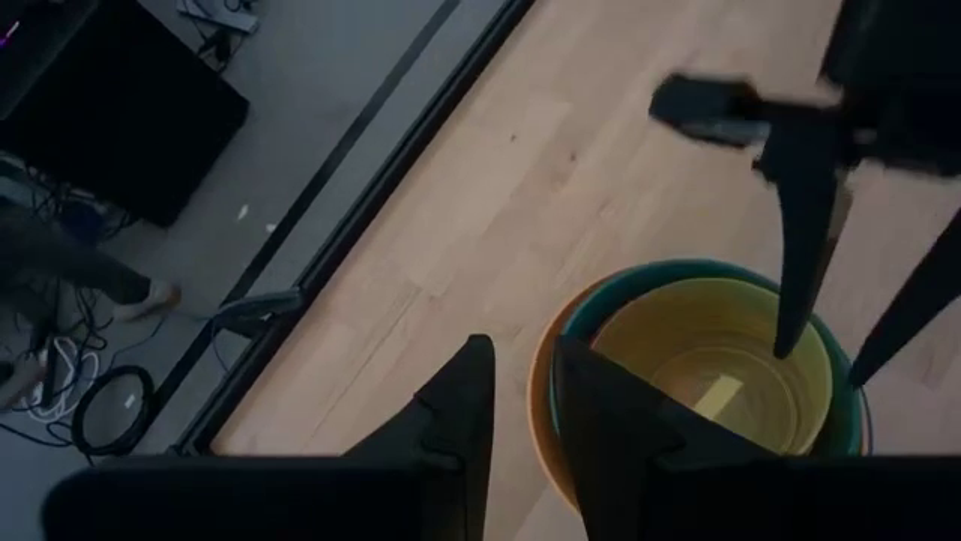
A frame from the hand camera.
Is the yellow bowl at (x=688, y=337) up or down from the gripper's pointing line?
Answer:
The gripper should go down.
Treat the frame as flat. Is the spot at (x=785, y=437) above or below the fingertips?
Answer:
The spot at (x=785, y=437) appears below the fingertips in the frame.
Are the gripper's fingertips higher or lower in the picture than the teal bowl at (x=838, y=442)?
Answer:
In the picture, the gripper's fingertips appear higher than the teal bowl at (x=838, y=442).
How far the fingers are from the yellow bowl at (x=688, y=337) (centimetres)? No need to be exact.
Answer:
It's 23 cm.
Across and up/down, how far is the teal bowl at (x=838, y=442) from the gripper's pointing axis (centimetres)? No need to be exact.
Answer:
It's 16 cm to the right and 10 cm down.
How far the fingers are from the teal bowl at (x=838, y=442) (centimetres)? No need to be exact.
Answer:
It's 21 cm.
